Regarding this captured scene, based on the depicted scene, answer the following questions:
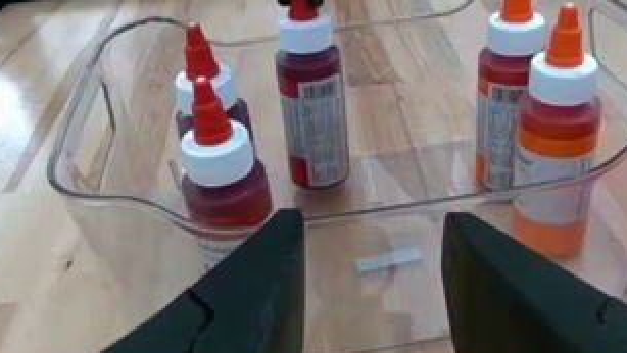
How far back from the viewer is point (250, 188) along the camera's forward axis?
0.26 metres

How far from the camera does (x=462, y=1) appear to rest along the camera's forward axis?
603 mm

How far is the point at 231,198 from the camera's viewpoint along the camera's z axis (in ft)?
0.85

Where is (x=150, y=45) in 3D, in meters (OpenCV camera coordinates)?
(-0.148, -0.118, 0.591)

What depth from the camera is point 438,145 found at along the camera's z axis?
41.6 cm

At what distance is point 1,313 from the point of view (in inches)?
13.21

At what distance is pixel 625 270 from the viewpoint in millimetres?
307

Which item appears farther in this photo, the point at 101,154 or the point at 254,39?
the point at 254,39

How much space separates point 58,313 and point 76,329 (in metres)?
0.02

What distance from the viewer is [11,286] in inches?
13.78

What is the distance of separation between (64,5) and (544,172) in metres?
0.60

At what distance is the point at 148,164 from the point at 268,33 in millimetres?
208

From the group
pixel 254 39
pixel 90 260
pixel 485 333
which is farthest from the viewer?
pixel 254 39

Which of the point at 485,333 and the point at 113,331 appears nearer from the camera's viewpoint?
the point at 485,333

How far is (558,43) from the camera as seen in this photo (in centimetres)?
27.2

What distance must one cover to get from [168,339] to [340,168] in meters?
0.32

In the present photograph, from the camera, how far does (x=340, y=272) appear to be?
281 millimetres

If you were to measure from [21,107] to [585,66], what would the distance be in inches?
16.83

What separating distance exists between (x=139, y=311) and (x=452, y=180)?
186 millimetres

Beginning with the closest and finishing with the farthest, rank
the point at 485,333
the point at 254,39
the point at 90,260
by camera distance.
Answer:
the point at 485,333 → the point at 90,260 → the point at 254,39

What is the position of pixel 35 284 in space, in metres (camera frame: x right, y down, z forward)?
(-0.145, 0.056, 0.350)

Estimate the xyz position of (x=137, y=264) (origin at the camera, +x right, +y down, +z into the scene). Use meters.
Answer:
(-0.069, 0.034, 0.262)

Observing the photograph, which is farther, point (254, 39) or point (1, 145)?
point (254, 39)
